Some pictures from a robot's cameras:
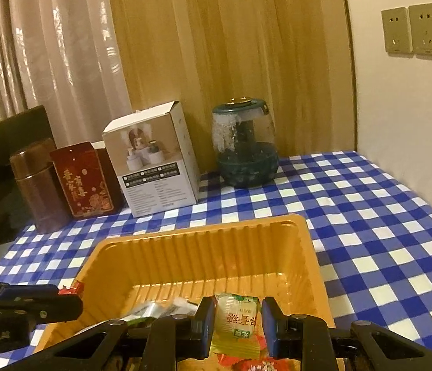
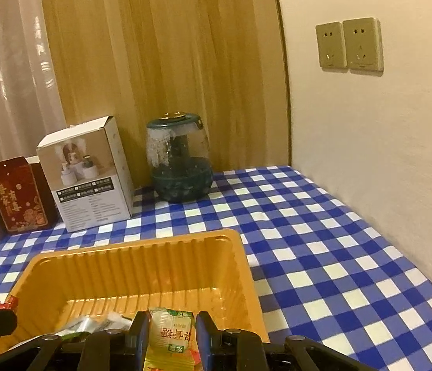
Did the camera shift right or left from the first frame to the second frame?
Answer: right
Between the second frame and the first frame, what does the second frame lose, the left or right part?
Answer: left
